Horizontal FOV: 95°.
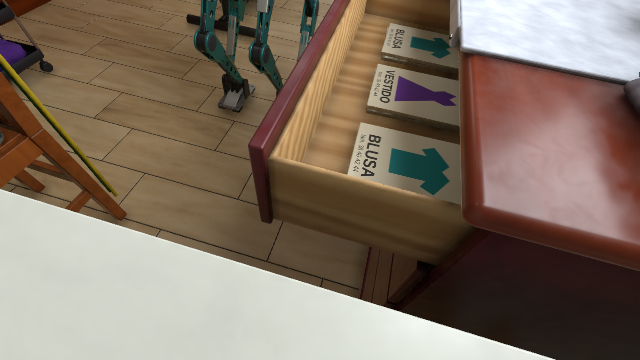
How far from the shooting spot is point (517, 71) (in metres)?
0.363

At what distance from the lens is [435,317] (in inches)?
19.63

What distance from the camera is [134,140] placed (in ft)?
4.254

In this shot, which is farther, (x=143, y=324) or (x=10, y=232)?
(x=10, y=232)

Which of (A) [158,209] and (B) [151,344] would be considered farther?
(A) [158,209]

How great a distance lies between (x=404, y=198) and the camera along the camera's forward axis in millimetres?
316

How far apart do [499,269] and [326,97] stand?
401 mm

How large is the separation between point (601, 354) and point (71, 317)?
63.6 cm

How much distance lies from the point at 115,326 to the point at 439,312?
0.449 metres

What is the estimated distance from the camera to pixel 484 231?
0.294 m

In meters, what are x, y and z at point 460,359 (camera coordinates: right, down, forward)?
(0.088, 0.113, 0.187)

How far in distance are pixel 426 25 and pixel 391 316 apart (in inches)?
33.23

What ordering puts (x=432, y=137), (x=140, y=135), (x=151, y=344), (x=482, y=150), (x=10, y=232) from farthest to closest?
(x=140, y=135), (x=432, y=137), (x=482, y=150), (x=10, y=232), (x=151, y=344)

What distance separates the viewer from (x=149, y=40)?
1.770 m

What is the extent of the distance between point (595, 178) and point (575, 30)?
0.292m

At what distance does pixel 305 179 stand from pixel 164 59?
172.0cm

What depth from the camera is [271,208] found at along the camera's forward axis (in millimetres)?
408

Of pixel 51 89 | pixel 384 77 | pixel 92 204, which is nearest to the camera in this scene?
pixel 384 77

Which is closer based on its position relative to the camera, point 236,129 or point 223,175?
point 223,175

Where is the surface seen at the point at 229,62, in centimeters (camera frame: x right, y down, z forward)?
(-38.0, -49.3, 124.8)

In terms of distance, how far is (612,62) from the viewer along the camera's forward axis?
14.87 inches

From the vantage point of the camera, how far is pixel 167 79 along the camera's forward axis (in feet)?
5.131

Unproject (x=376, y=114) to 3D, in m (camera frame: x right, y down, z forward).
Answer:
(0.109, -0.127, 0.576)
